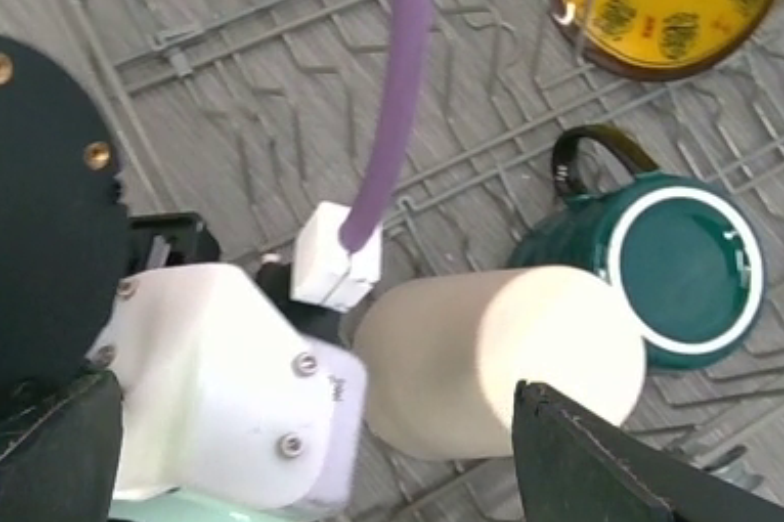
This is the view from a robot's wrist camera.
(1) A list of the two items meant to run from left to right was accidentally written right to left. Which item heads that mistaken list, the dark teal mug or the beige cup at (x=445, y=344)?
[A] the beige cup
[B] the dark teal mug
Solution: [B]
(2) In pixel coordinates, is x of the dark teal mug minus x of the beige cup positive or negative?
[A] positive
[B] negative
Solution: [A]
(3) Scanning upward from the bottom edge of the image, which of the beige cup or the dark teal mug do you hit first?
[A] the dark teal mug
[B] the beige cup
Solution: [B]
